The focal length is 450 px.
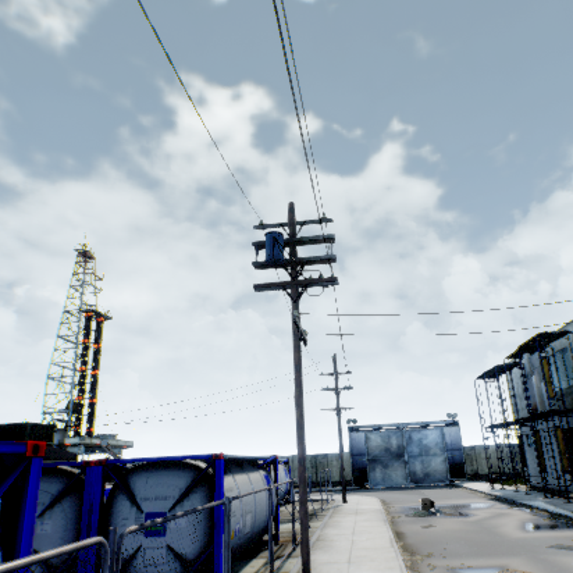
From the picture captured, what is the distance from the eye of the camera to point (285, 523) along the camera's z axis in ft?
65.3

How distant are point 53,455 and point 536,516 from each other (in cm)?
2053

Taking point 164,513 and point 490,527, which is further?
point 490,527

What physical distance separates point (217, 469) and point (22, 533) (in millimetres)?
6510

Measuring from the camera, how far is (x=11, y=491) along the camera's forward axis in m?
3.71

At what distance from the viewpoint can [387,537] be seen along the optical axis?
14.8 metres

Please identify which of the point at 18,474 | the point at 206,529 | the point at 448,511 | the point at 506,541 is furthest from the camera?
the point at 448,511

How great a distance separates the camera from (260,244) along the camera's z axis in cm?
1283

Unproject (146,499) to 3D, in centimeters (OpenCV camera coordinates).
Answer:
(-310, 481, 974)

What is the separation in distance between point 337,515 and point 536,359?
14282 mm

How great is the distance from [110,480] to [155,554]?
278 centimetres

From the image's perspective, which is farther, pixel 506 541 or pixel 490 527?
pixel 490 527

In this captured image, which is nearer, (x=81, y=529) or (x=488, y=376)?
(x=81, y=529)

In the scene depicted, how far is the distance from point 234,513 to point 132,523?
2279 mm

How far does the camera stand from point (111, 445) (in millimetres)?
62170

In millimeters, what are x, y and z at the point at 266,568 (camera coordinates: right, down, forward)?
(-538, 7735, 11535)

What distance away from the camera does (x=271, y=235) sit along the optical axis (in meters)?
12.3

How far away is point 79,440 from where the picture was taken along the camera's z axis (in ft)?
177

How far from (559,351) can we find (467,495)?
39.3 ft

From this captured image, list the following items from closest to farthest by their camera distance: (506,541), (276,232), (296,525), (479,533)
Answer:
1. (276,232)
2. (506,541)
3. (479,533)
4. (296,525)

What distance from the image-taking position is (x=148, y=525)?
4.78 meters

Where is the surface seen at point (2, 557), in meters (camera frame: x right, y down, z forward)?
(-2.25, 2.17, 3.50)

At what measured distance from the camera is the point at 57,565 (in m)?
9.62
